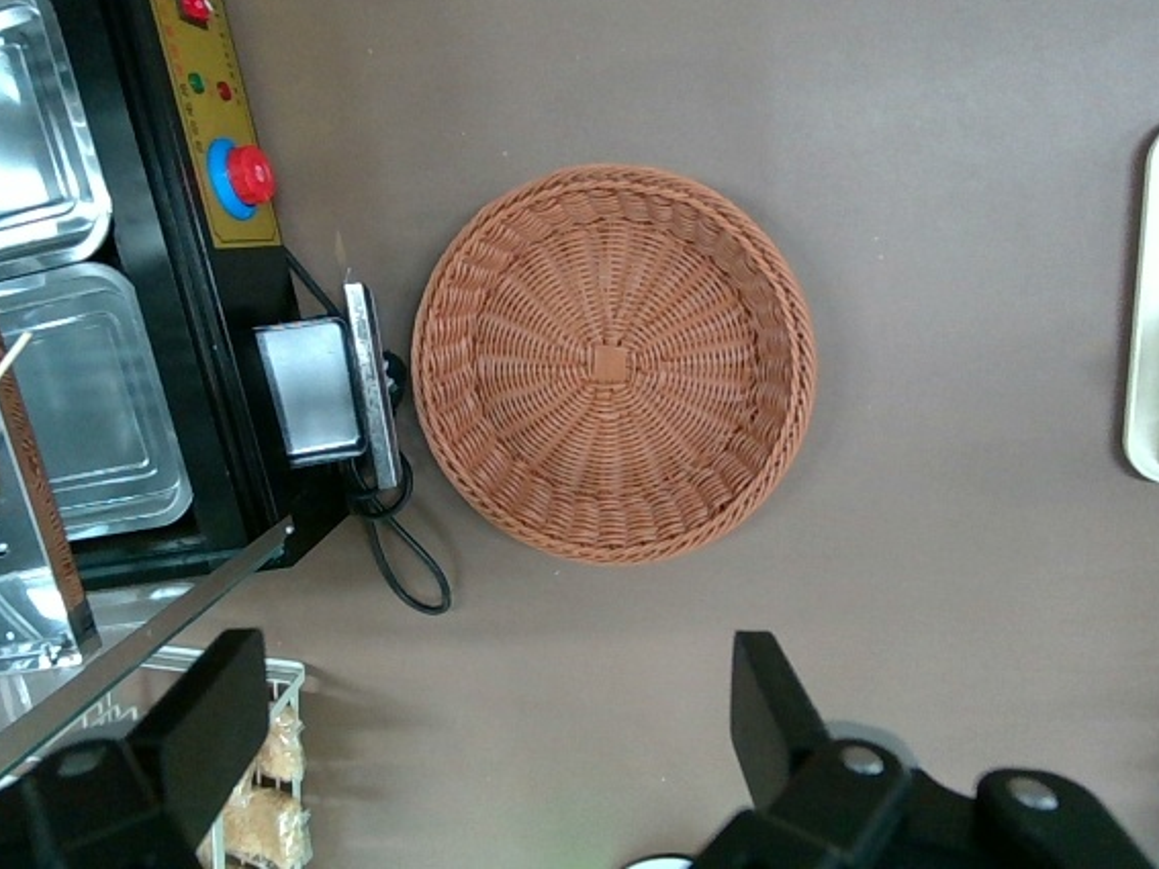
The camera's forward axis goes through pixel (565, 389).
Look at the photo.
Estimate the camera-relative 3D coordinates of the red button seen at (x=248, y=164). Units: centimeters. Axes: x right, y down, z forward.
(-22.3, -15.8, 55.5)
